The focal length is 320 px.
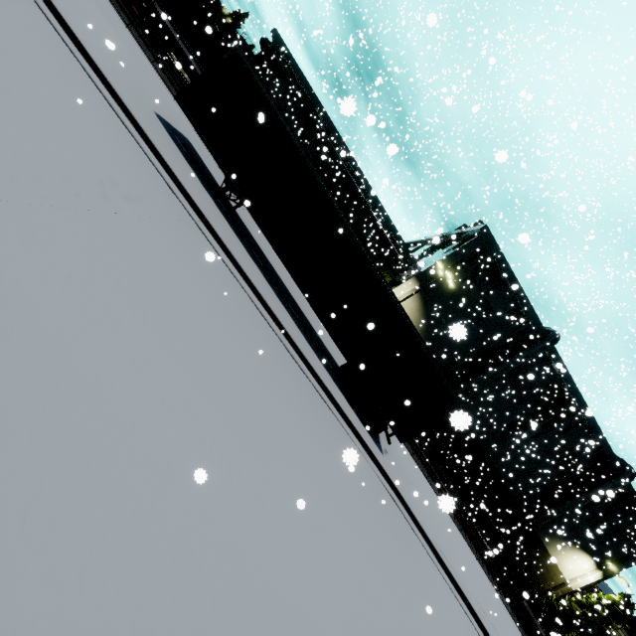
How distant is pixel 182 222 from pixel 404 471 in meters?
13.9

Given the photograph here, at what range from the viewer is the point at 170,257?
668 cm

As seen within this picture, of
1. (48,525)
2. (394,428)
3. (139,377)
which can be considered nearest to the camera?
(48,525)

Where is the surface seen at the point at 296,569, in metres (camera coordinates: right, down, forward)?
(-0.31, 3.68, 4.65)

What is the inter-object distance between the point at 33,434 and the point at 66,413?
34 centimetres

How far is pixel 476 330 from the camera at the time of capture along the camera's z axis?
105 ft

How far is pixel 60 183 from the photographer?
4.84 meters

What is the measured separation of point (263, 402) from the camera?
22.1 feet

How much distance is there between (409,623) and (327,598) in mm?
3664

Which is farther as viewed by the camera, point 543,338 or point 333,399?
point 543,338

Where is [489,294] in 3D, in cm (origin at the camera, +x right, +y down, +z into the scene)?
(1680, -229, 3116)

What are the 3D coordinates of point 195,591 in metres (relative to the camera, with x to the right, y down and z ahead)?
(-1.21, 2.70, 3.13)

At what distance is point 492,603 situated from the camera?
15.4 meters

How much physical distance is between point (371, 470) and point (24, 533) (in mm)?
10263

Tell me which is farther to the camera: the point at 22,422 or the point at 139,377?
the point at 139,377

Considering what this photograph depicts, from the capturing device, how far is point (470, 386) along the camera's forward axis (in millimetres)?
31031

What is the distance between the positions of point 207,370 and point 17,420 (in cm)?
295

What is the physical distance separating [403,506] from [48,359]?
1227 cm

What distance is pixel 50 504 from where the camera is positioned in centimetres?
249

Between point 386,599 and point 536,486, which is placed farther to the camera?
point 536,486

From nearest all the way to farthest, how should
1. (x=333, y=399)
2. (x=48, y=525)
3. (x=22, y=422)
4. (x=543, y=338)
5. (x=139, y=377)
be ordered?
(x=48, y=525) < (x=22, y=422) < (x=139, y=377) < (x=333, y=399) < (x=543, y=338)

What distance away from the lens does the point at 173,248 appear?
7039 mm

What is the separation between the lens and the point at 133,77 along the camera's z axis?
11.5 metres
